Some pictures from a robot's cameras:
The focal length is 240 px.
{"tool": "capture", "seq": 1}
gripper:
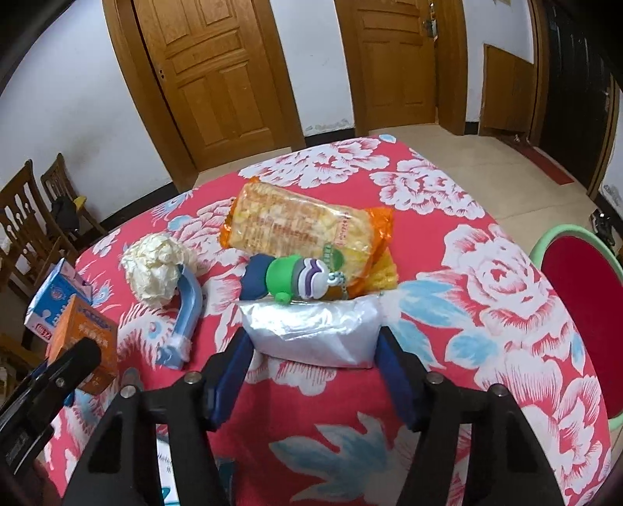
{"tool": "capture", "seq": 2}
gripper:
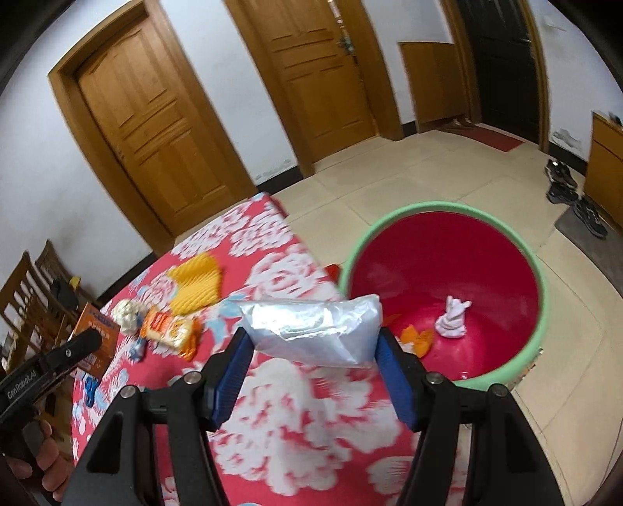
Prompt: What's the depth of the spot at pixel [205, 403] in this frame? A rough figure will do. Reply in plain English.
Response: Along the camera's viewing axis, the spot at pixel [205, 403] is 65 mm out.

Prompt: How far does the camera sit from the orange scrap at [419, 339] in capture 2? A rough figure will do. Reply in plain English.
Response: Along the camera's viewing axis, the orange scrap at [419, 339] in capture 2 is 404 mm out.

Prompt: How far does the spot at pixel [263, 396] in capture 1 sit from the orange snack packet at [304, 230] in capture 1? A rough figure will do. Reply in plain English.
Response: The vector from the orange snack packet at [304, 230] in capture 1 to the spot at pixel [263, 396] in capture 1 has a length of 93 mm.

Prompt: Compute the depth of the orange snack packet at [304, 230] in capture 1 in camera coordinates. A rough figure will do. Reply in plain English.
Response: The camera sees the orange snack packet at [304, 230] in capture 1 at a depth of 123 mm.

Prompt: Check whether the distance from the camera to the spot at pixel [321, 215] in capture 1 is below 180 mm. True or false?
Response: True.

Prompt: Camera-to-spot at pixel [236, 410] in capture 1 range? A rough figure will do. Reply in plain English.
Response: The distance between the lens and the spot at pixel [236, 410] in capture 1 is 113 mm.

